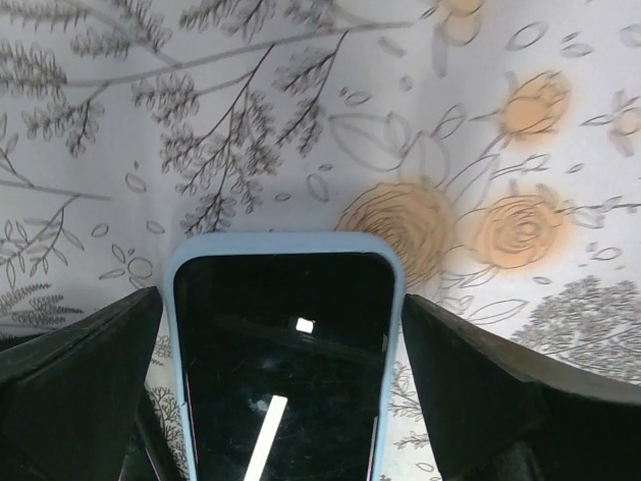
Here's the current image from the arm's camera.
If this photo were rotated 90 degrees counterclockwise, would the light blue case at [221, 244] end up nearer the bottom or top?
bottom
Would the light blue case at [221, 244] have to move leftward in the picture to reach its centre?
no
